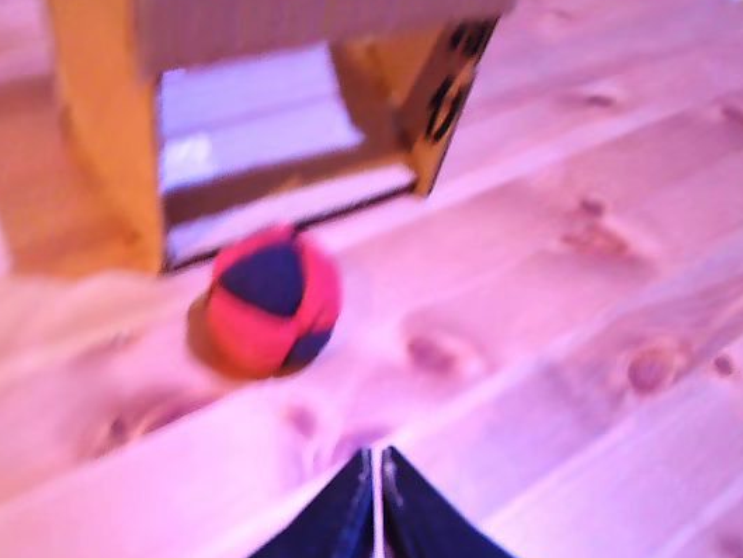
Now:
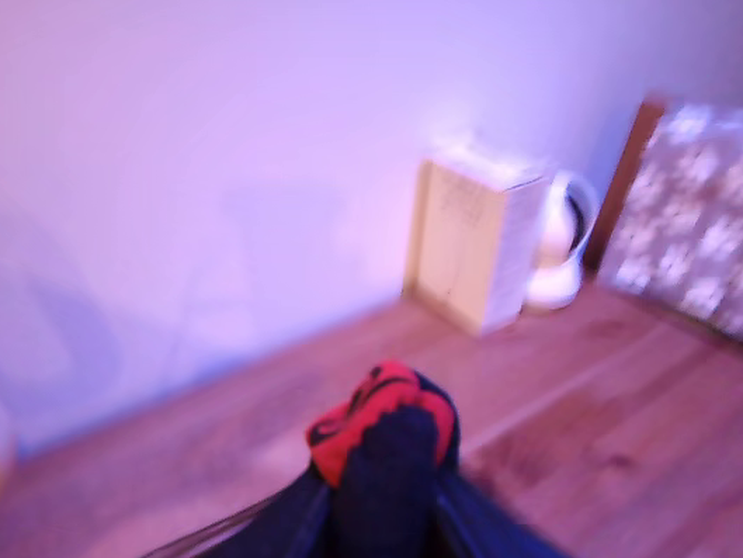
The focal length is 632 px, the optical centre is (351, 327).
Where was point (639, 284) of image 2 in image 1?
out of view
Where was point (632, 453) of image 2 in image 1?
[578, 8]
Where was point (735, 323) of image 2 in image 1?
out of view
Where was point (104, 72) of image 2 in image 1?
out of view
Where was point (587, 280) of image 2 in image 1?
out of view
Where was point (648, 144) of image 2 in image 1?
out of view
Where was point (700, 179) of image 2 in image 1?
out of view
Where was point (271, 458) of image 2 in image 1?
out of view
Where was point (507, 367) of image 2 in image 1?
out of view
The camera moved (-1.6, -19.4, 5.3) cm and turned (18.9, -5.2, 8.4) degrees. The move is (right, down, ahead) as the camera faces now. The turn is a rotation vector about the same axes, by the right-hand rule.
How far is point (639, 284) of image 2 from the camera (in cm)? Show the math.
In image 1: out of view, so can't triangulate
Estimated depth ~ 64.8 cm
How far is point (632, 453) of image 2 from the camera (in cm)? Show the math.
In image 1: (578, 8)
Lens distortion: small
Corrected for the turn = (578, 8) rotated by (-18.9, 5.2, -8.4) degrees = (585, 203)
Shift in y = 203 - 453 = -250 px
Pixels from centre = 203 - 327 = -124 px
Depth = (focal length * move down - pixels from centre * move ahead) / shift = (632 * (-19.4) - (-124) * 5.3) / (-250) = (-12260.8 - (-657.2)) / (-250) = -11603.6 / (-250) = 46.4 cm
